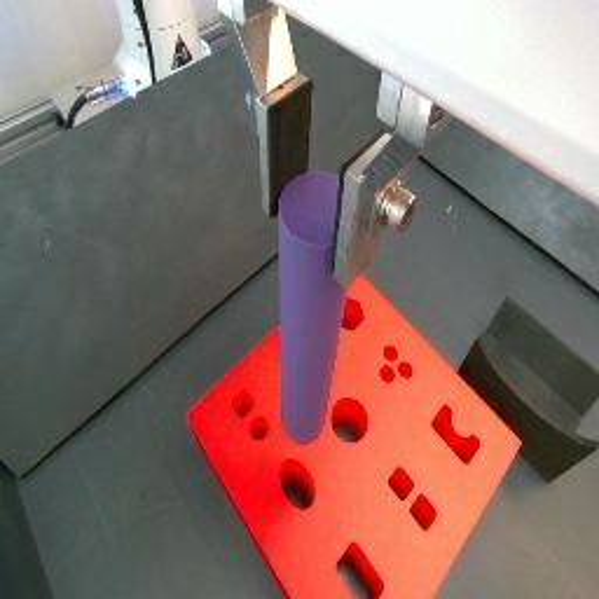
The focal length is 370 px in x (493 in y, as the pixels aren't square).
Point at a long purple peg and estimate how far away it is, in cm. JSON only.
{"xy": [305, 317], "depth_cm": 17.6}
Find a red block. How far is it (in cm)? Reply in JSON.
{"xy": [457, 527], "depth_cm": 30.8}
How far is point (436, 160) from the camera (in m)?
0.592
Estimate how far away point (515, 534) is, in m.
0.352
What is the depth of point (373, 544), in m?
0.302
